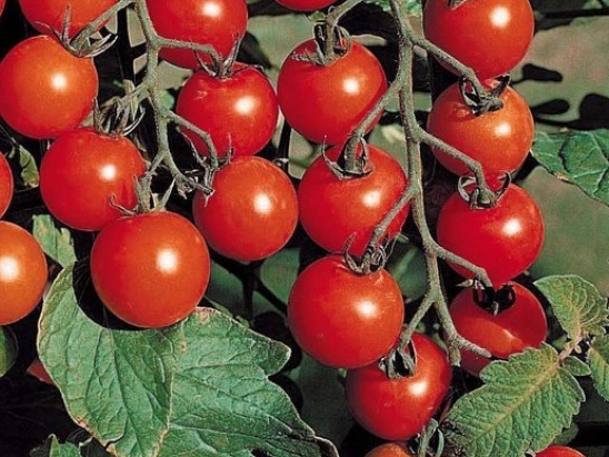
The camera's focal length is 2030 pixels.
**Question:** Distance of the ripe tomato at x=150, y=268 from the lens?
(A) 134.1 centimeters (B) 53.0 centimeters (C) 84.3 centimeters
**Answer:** B

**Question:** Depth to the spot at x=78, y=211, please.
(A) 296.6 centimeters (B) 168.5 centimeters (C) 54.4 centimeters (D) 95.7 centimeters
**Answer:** C

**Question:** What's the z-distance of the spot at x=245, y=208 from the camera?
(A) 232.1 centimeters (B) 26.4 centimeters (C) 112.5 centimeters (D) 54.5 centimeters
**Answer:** D

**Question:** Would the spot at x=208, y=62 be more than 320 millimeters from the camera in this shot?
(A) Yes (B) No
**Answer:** A

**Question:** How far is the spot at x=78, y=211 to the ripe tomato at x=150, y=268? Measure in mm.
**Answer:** 28 millimeters

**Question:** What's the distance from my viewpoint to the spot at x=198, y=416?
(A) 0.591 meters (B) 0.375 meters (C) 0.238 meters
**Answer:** A

